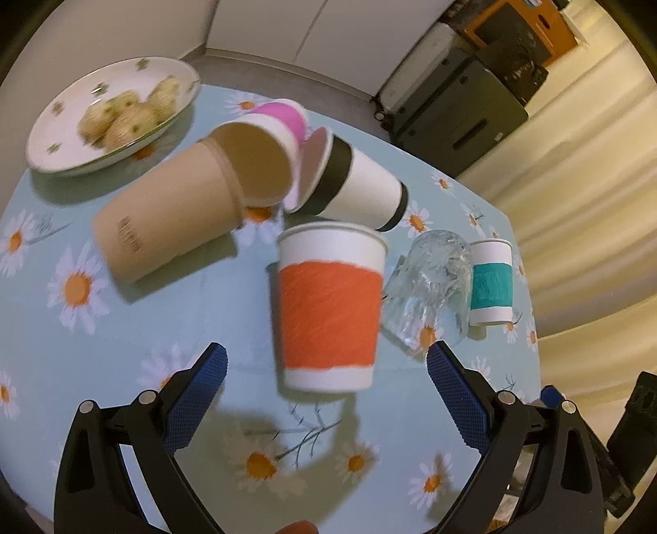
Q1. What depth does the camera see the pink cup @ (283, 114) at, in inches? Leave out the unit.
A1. 6.3

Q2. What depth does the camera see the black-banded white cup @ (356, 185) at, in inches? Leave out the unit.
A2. 6.8

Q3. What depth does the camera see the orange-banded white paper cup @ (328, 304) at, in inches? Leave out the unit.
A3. 5.4

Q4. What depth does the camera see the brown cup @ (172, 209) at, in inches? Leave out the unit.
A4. 4.3

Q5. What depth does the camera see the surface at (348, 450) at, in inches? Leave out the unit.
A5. 6.3

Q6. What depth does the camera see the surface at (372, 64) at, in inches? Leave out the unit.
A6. 39.6

